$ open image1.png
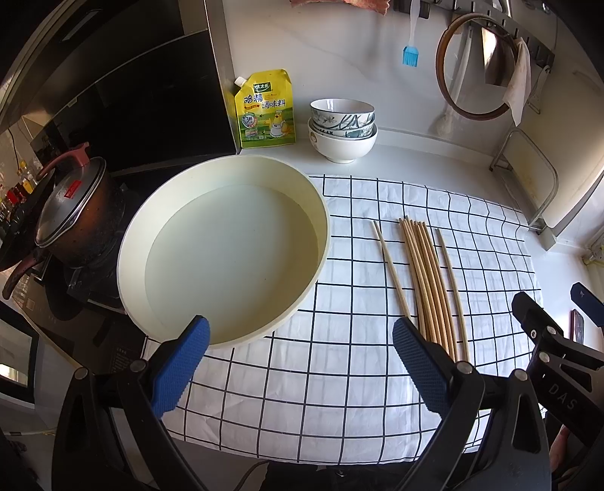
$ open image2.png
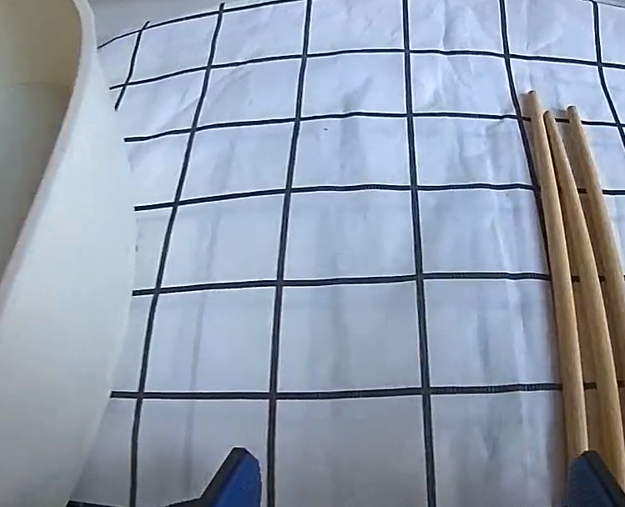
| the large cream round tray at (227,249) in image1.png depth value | 31 cm. |
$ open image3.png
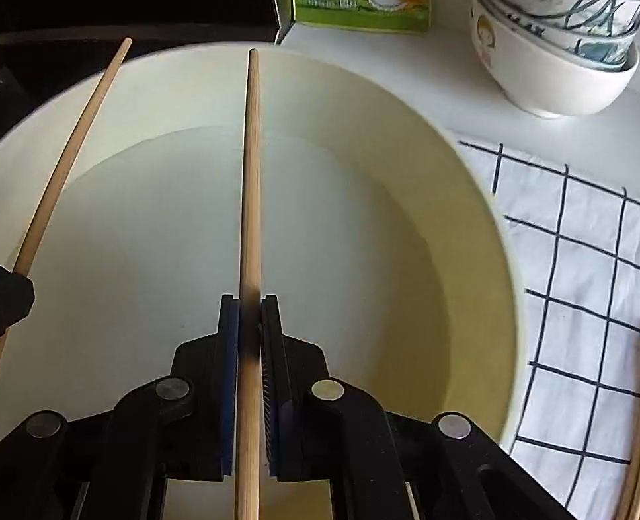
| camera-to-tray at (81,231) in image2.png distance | 12 cm. |
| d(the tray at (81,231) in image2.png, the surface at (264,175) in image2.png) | 9 cm. |
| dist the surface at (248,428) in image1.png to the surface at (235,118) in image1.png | 54 cm. |
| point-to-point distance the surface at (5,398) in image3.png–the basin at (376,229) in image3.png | 22 cm. |
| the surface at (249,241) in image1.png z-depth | 31 cm. |
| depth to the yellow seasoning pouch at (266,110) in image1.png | 42 cm. |
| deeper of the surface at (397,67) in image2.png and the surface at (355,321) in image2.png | The surface at (397,67) in image2.png. |
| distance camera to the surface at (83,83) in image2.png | 12 cm. |
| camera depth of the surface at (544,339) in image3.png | 20 cm. |
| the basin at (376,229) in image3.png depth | 20 cm. |
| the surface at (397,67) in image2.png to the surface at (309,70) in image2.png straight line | 4 cm. |
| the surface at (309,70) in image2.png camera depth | 22 cm. |
